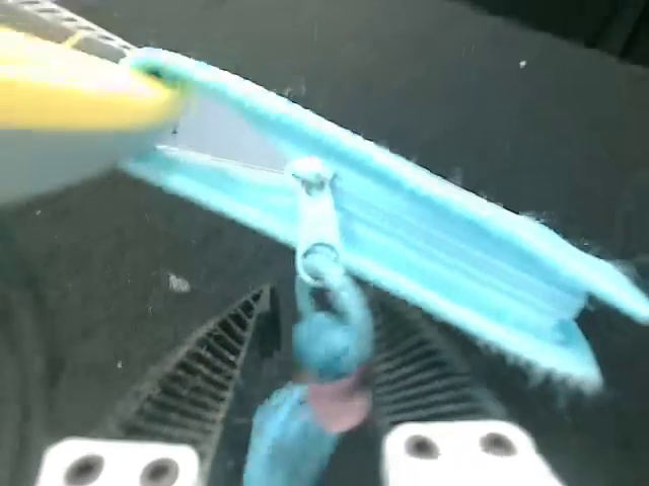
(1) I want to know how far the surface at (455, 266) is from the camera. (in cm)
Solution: Approximately 11 cm.
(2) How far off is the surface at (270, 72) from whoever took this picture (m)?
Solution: Approximately 0.41 m.
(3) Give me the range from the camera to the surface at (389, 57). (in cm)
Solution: Approximately 40 cm.
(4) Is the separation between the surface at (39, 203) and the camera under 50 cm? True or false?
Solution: True.
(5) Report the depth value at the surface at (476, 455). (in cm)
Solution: Approximately 7 cm.
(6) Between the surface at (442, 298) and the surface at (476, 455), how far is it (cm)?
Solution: Approximately 5 cm.
